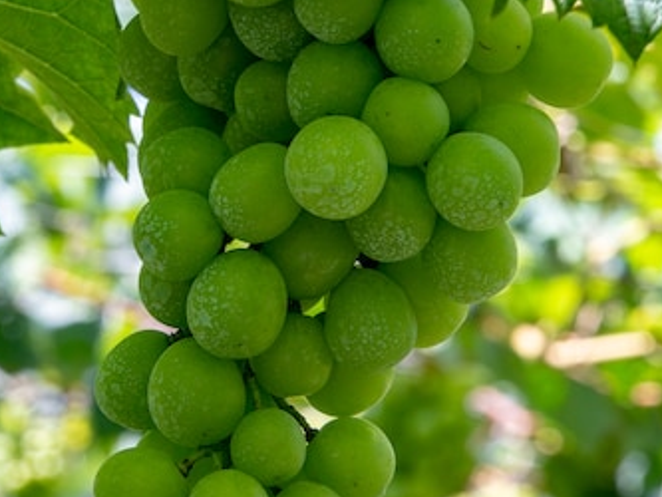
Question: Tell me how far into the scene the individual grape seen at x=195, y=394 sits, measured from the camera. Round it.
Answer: 15 in

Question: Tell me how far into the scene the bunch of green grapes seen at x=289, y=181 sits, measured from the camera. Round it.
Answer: 15 in

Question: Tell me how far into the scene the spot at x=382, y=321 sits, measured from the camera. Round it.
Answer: 15 in

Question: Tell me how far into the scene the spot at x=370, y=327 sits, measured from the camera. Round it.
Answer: 15 in

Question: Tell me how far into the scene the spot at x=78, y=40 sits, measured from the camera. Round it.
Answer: 20 in

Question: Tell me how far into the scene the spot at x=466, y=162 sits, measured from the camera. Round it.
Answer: 15 in

